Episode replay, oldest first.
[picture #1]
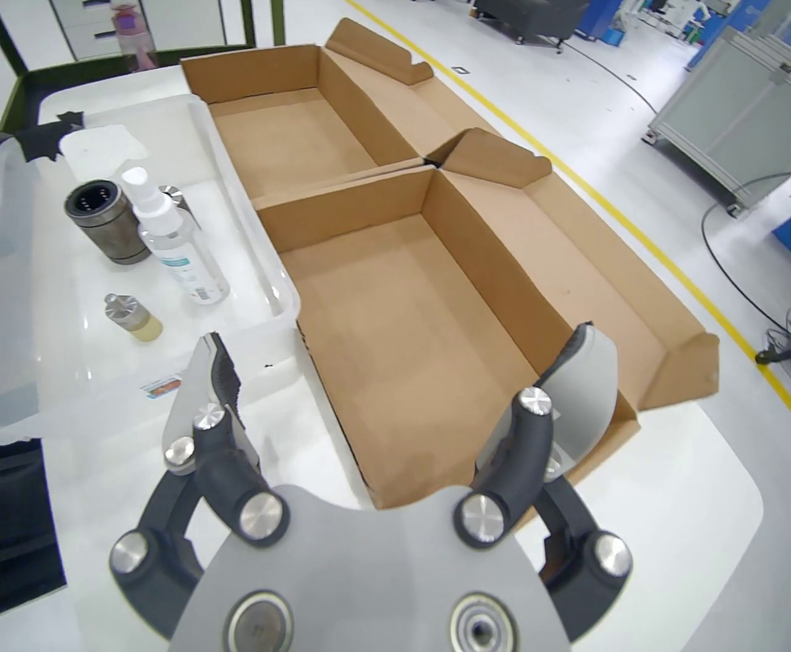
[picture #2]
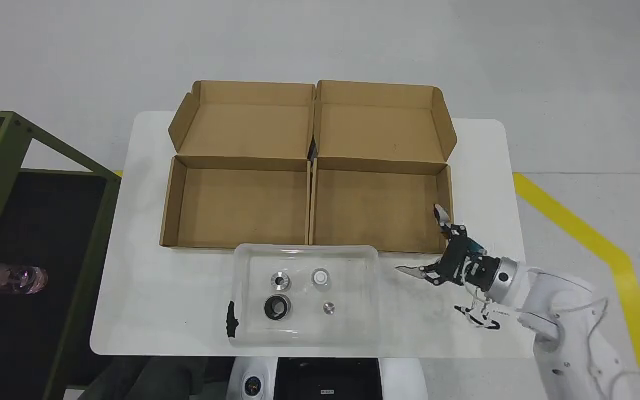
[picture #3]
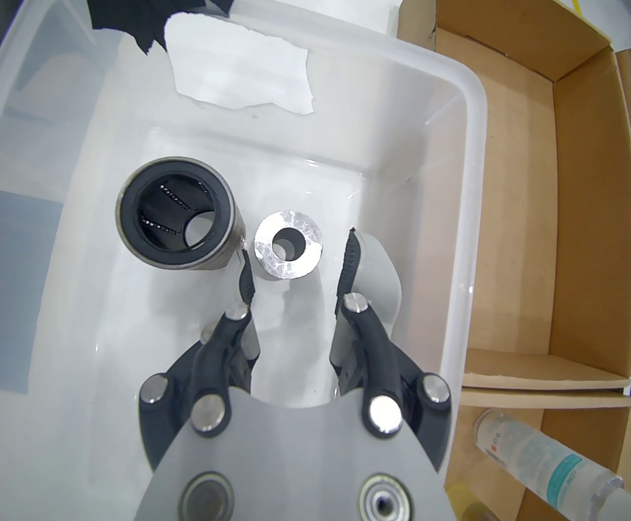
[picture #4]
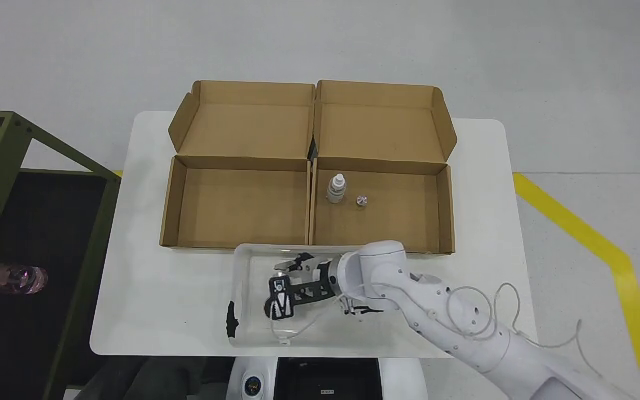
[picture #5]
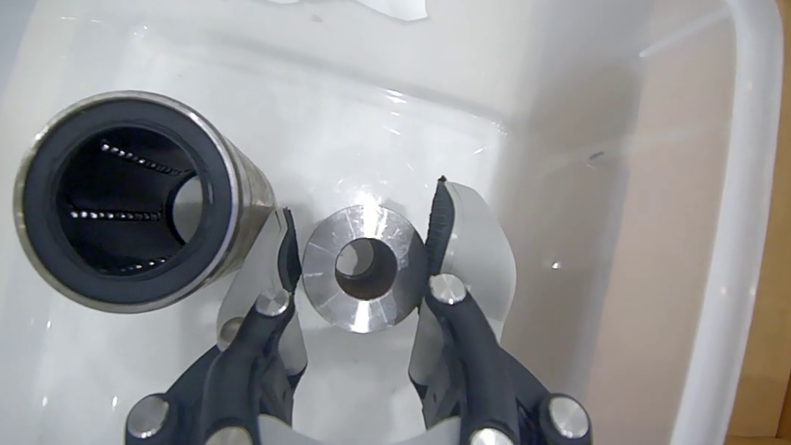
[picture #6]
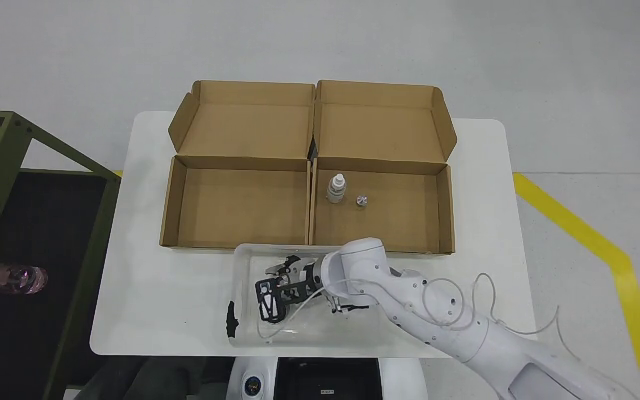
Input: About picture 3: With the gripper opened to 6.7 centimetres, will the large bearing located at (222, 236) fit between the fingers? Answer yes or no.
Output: Yes.
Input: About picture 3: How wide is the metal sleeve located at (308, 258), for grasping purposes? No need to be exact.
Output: 4 centimetres.
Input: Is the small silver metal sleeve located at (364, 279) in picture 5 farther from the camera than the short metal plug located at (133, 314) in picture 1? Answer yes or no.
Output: No.
